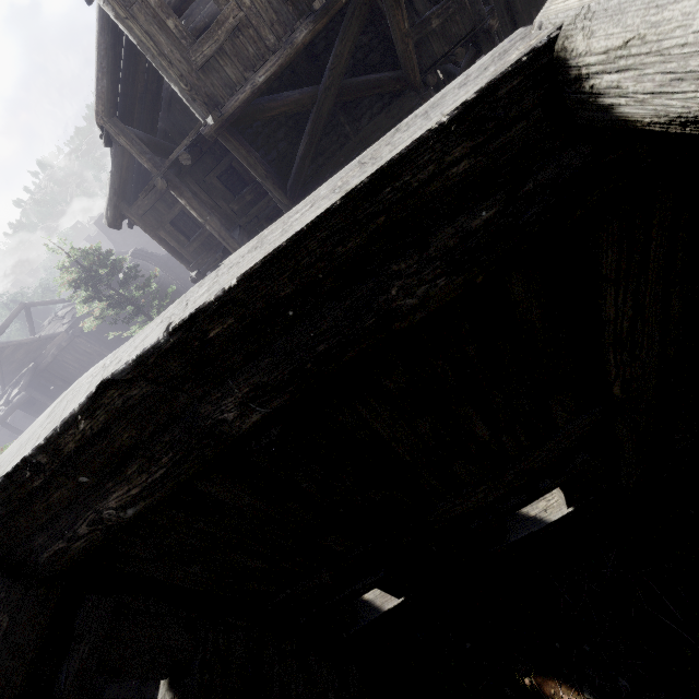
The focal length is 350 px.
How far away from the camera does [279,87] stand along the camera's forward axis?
9094 mm

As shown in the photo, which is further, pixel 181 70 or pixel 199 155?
pixel 199 155

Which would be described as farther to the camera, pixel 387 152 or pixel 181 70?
pixel 181 70

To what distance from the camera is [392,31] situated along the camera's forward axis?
8086mm

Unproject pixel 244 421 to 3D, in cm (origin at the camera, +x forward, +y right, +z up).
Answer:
(190, -57, -39)

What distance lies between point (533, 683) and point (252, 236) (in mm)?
18615

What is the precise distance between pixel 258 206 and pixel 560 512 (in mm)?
12761

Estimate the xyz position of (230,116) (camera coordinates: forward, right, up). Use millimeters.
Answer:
(7445, -2524, 4967)

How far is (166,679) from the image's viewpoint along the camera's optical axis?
10.3 feet

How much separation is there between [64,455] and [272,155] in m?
10.1

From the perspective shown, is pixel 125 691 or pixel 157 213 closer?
pixel 125 691

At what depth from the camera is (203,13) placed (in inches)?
512

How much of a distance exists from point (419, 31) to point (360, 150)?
10.2 ft

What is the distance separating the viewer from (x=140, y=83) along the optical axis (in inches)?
443

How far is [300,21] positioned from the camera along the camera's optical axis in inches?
269

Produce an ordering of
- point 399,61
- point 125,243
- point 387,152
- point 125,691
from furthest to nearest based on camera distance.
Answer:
point 125,243
point 399,61
point 125,691
point 387,152

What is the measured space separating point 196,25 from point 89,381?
17343 mm

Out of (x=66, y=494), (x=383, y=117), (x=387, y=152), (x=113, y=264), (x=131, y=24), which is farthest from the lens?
(x=113, y=264)

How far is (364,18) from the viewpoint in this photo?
7.36 m

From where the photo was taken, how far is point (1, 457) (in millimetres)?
2168

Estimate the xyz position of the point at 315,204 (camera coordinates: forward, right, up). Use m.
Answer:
(1.55, -0.15, 0.64)

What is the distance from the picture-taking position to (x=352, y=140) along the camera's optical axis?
10.0 meters

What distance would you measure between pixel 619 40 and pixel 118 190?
1433cm
